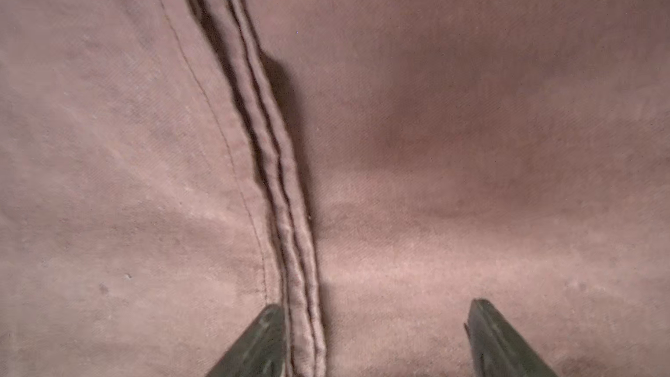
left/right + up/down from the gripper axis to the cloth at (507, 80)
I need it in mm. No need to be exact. Right 54mm and up 61mm.
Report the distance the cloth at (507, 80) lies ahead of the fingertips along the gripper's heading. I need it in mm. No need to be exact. Approx. 61mm.
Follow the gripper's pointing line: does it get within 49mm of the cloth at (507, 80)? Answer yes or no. No.
